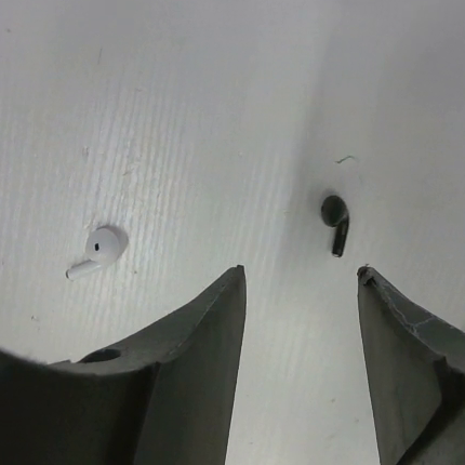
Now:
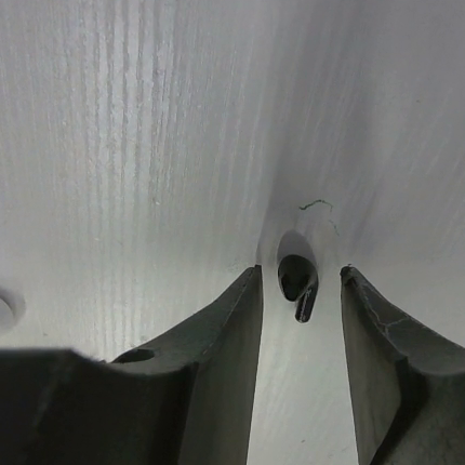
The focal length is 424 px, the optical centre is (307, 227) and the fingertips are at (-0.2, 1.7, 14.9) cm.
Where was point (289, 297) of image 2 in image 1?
[327, 223]
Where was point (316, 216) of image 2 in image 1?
[348, 167]
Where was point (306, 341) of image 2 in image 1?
[341, 278]
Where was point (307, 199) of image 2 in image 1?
[342, 154]
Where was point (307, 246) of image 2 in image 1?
[342, 191]
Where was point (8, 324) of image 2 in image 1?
[116, 251]
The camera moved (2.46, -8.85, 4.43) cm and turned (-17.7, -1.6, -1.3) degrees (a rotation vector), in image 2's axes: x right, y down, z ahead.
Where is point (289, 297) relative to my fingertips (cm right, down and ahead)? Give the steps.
Match in image 1: (327, 223)
Lens distortion: small
Without the rotation = (327, 223) rotated by (17.7, 1.6, 1.3) degrees = (342, 88)
Shift in y = 88 − 297 = -209 px
Pixels from centre = 88 − 227 = -139 px
Depth = (focal length × move down − pixels from centre × move ahead) ÷ shift = (424 × (-8.85) − (-139) × 4.43) ÷ (-209) = (-3752.4 − (-615.77)) ÷ (-209) = -3136.63 ÷ (-209) = 15.0 cm
Right of the camera = (x − centre x) × depth ÷ focal length = (289 − 307) × 15.0 ÷ 424 = -0.6 cm
Down from the camera = (y − centre y) × depth ÷ focal length = (297 − 227) × 15.0 ÷ 424 = 2.5 cm
From the fingertips = (right, down, depth) − fingertips = (-0.6, 2.5, 15.0) − (-0.2, 1.7, 14.9) = (-0.4, 0.8, 0.1) cm
Between the fingers? yes
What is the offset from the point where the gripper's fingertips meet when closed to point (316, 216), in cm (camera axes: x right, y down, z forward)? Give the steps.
Match in image 1: (348, 167)
Lens distortion: small
Without the rotation = (348, 167) rotated by (17.7, 1.6, 1.3) degrees = (368, 23)
Shift in y = 23 − 216 = -193 px
Pixels from centre = 23 − 227 = -204 px
Depth = (focal length × move down − pixels from centre × move ahead) ÷ shift = (424 × (-8.85) − (-204) × 4.43) ÷ (-193) = (-3752.4 − (-903.72)) ÷ (-193) = -2848.68 ÷ (-193) = 14.8 cm
Right of the camera = (x − centre x) × depth ÷ focal length = (316 − 307) × 14.8 ÷ 424 = 0.3 cm
Down from the camera = (y − centre y) × depth ÷ focal length = (216 − 227) × 14.8 ÷ 424 = -0.4 cm
From the fingertips = (right, down, depth) − fingertips = (0.3, -0.4, 14.8) − (-0.2, 1.7, 14.9) = (0.5, -2.1, -0.1) cm
Between the fingers? no
